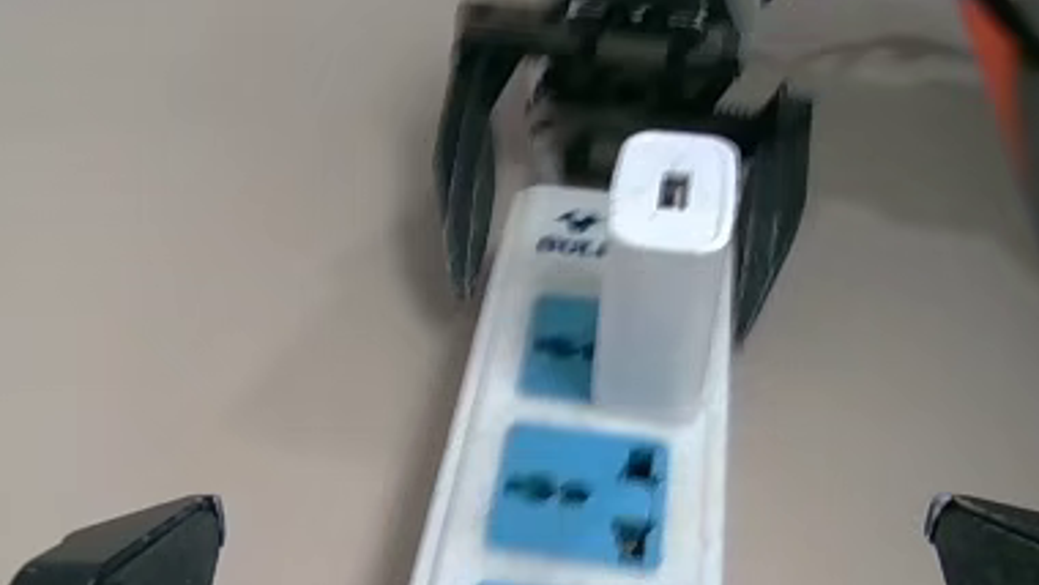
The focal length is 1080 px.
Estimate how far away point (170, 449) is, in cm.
25.5
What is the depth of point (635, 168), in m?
0.206
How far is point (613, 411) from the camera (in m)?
0.224
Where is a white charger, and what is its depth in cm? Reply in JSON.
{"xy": [673, 189], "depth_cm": 20.3}
